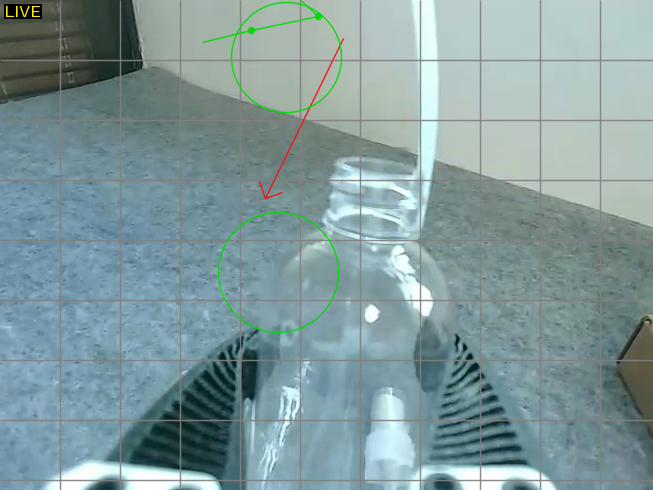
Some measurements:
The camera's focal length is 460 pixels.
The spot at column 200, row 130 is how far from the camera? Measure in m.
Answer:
0.530
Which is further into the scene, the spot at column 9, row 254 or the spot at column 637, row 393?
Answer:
spot at column 9, row 254
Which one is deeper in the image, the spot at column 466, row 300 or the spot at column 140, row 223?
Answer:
spot at column 140, row 223
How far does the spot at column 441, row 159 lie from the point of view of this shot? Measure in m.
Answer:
0.490
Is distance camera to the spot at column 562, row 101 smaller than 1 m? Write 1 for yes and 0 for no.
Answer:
1
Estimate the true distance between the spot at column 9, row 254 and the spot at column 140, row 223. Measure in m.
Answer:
0.091
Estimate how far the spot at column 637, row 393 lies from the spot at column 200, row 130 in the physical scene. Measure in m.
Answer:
0.476
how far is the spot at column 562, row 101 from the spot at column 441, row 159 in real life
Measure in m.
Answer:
0.128
